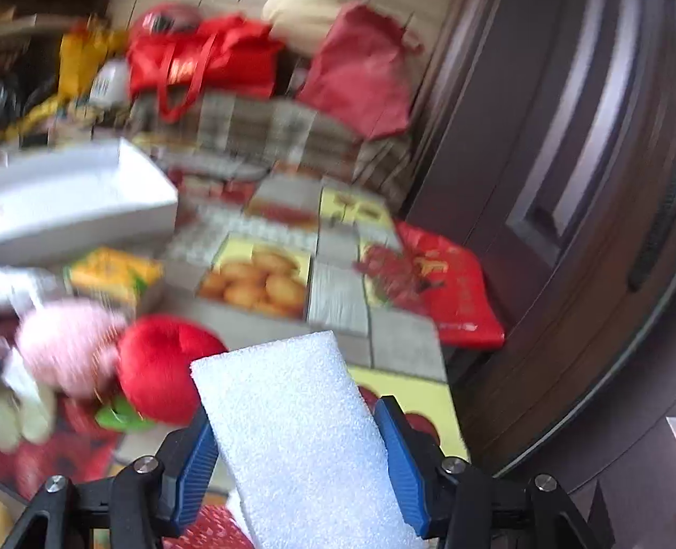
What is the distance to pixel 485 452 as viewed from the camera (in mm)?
321

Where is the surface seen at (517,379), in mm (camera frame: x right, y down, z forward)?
(212, 113, 326)

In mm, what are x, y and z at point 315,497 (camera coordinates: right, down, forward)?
(-5, 62, 77)

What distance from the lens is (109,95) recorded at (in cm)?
64.6

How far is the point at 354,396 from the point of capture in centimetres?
10.2

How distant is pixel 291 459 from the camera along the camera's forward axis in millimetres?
83

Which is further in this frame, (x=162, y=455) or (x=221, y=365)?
(x=221, y=365)

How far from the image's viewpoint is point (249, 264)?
30.5 centimetres

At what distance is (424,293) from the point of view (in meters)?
0.607

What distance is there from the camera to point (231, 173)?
1.659 ft

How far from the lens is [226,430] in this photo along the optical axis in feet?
0.275

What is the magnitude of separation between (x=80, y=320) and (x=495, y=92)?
2.603 feet

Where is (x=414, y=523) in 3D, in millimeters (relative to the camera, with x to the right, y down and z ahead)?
(21, 60, 62)

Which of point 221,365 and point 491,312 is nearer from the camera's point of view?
point 221,365

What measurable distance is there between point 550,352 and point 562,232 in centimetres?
28.0

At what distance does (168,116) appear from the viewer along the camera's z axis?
624mm

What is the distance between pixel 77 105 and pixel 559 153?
1199mm

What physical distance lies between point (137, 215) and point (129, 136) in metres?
0.439

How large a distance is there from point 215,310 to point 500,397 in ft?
1.091

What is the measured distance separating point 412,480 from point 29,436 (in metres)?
0.189

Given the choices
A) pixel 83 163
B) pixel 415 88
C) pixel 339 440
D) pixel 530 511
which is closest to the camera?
pixel 530 511

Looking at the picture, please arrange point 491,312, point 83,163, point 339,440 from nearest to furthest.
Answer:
1. point 339,440
2. point 83,163
3. point 491,312

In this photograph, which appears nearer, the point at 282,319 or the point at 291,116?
the point at 282,319
